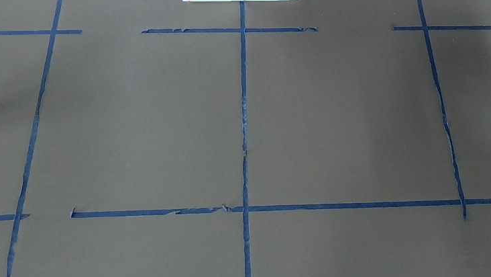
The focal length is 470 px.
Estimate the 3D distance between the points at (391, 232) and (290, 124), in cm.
27.7
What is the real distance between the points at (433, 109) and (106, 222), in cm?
65.8
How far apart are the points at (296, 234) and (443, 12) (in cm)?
61.2
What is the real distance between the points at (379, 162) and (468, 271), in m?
0.25
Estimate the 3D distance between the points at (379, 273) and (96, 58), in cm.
69.4
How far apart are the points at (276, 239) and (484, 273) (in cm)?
36.7
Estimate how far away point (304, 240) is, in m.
0.82
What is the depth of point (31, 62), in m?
0.94
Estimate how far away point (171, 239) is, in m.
0.81
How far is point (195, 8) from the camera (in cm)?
101.7
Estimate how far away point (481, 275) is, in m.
0.81
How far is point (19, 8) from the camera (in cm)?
99.7
